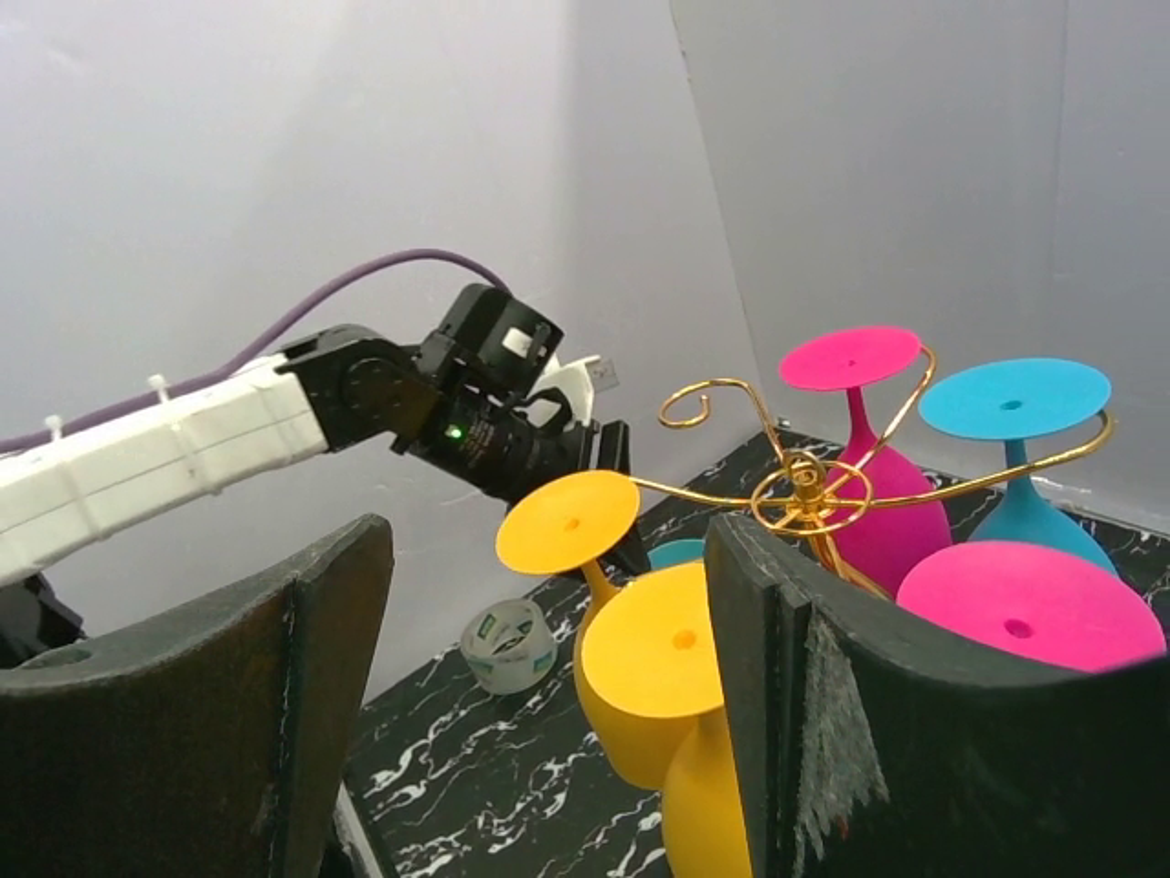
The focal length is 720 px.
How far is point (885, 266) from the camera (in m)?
0.798
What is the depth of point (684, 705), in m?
0.233
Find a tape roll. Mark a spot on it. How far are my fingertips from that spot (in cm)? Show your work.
Where the fingertips would meet: pixel (547, 527), depth ~ 14.9 cm
Tape roll: pixel (505, 644), depth ~ 81.5 cm
Forward = object depth - fingertip depth = 81.5 - 14.9 = 66.6 cm
Right of the fingertips ~ -8.3 cm
Down from the fingertips ~ 20.8 cm
Distance = sqrt(forward**2 + right**2 + down**2) = sqrt(66.6**2 + (-8.3)**2 + 20.8**2) = 70.3 cm
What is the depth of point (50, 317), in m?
0.614
